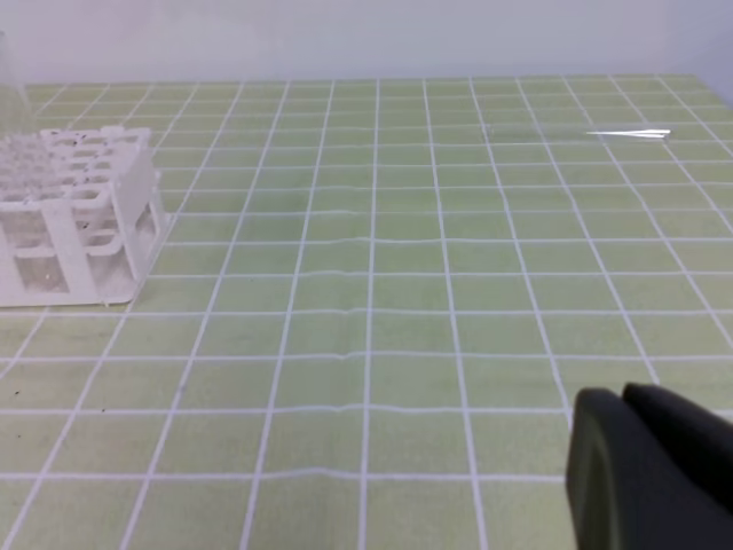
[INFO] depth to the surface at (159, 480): 0.298 meters
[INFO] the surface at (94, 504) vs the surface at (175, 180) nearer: The surface at (94, 504)
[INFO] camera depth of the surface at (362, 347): 0.364 meters
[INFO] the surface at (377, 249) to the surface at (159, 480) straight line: 0.206 meters
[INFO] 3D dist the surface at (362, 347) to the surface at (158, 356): 0.106 meters
